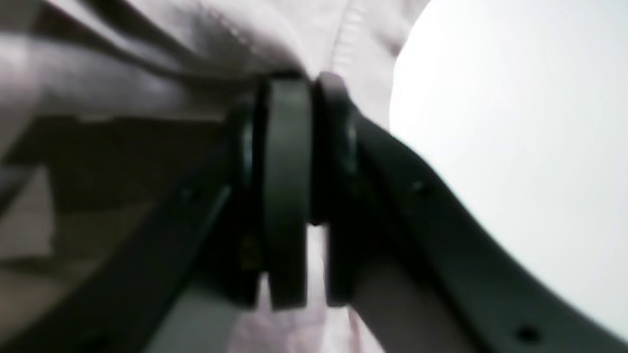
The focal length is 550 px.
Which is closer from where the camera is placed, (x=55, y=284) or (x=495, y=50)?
(x=55, y=284)

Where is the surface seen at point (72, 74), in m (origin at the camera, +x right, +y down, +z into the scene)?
(-0.055, -0.023, 0.121)

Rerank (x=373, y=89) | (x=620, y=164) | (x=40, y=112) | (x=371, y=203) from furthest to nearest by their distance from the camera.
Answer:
1. (x=620, y=164)
2. (x=373, y=89)
3. (x=40, y=112)
4. (x=371, y=203)

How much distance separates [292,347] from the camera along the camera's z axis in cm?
15.5

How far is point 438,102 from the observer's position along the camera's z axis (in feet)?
0.684

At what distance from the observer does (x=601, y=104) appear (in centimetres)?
26.7

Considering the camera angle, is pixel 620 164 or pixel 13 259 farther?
pixel 620 164

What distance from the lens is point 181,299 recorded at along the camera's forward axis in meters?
0.067

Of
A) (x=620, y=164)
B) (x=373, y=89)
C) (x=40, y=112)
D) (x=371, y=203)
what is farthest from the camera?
(x=620, y=164)

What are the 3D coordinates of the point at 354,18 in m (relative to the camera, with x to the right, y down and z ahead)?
(0.014, -0.055, 0.187)

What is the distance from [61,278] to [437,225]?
9.3 cm

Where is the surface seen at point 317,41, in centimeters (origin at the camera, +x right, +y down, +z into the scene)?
(0.1, -4.5, 17.9)

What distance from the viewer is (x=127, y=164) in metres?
0.133

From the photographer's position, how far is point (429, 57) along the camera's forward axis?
0.675 ft

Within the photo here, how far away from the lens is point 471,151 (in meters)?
0.218

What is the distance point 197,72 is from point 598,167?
8.50 inches

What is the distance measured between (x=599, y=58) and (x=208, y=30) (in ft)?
0.727

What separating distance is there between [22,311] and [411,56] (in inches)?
5.80

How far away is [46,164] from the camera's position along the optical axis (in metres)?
0.127

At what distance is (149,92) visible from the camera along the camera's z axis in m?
0.127

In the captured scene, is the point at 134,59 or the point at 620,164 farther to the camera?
the point at 620,164

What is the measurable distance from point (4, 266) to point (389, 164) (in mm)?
93

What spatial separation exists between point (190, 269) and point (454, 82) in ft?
0.547
